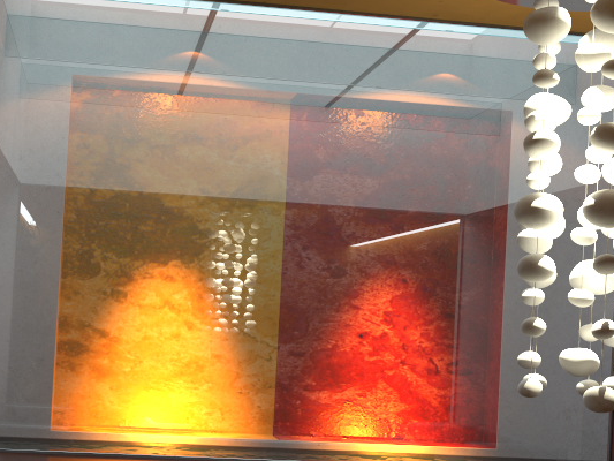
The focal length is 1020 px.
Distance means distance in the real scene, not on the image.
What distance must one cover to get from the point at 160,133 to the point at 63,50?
948 mm

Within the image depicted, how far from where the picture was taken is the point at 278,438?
7.73 metres

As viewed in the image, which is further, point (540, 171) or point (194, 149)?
point (194, 149)

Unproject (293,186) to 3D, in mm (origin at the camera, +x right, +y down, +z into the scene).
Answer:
(-110, -339, 7898)

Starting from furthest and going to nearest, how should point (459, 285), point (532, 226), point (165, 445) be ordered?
point (459, 285), point (165, 445), point (532, 226)

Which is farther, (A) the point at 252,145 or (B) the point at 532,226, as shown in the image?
(A) the point at 252,145

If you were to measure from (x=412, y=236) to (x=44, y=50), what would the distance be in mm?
3153

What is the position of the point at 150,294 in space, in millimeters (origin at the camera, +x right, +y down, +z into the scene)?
(-1178, 480, 7609)

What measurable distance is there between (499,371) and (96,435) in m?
3.17

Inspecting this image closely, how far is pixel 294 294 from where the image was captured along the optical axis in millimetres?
7839

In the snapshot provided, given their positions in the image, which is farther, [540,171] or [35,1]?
[35,1]

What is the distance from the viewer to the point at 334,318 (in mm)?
7890

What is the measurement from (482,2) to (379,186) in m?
3.89

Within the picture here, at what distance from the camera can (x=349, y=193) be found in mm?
7988

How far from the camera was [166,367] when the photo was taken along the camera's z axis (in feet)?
24.9

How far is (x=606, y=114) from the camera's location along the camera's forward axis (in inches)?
334

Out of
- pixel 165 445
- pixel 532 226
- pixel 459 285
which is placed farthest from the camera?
pixel 459 285

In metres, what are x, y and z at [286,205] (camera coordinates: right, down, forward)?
(-0.16, -0.19, 7.88)

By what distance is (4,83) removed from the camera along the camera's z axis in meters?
7.50

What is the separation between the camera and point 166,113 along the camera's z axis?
774 cm

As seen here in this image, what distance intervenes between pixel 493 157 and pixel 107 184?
3.03m

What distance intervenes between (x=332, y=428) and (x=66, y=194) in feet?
8.84

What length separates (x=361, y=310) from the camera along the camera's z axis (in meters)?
7.94
